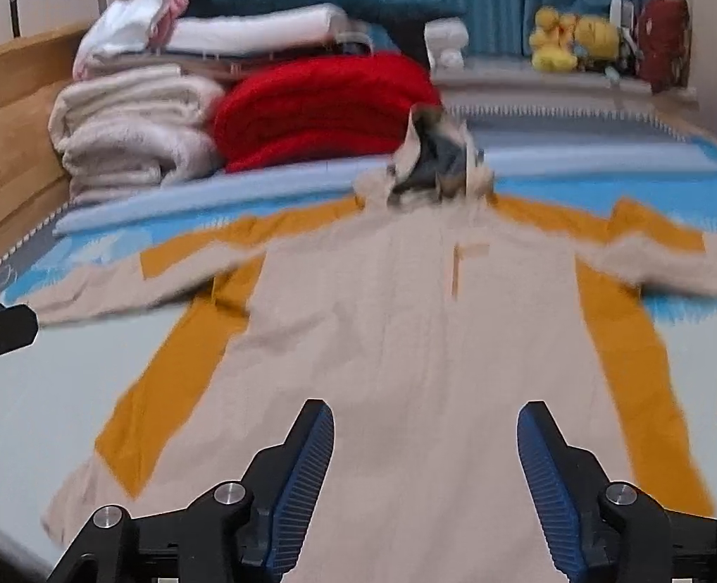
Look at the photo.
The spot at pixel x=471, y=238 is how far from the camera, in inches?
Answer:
25.8in
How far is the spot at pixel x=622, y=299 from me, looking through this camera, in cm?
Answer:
46.9cm
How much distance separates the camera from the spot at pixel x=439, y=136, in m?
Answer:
0.895m
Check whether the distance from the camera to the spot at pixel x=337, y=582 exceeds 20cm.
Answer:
yes
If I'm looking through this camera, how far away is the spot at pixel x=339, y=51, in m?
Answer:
0.976m
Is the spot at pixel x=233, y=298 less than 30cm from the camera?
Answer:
no
